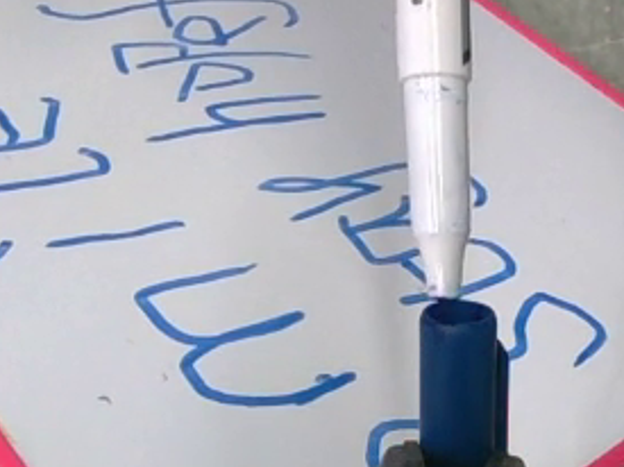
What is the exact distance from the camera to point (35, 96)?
1.203 feet

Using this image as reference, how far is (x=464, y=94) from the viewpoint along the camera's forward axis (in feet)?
0.435

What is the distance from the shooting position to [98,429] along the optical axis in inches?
10.28

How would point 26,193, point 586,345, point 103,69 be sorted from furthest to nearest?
point 103,69 → point 26,193 → point 586,345

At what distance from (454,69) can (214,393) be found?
16.2 cm

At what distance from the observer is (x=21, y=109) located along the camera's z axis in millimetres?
360

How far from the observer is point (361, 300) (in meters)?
0.303

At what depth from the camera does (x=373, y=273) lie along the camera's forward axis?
0.312 m

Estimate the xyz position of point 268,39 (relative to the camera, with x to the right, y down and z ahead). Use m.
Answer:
(-0.014, -0.075, 0.409)

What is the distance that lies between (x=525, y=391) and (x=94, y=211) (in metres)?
0.144

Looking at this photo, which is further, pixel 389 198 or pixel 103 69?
pixel 103 69

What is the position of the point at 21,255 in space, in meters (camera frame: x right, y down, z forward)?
(-0.082, 0.008, 0.307)

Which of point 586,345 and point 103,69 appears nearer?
point 586,345

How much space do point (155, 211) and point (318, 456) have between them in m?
0.107

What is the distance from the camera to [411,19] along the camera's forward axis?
0.433 ft

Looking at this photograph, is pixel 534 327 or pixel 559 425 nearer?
pixel 559 425

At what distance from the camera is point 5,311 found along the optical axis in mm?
290

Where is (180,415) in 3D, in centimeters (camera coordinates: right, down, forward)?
(-3.4, 4.8, 26.5)

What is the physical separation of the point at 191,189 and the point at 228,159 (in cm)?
2.1

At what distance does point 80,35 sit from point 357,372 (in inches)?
7.44

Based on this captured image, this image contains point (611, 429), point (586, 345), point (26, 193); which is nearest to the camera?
point (611, 429)

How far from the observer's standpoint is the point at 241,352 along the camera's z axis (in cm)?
28.3
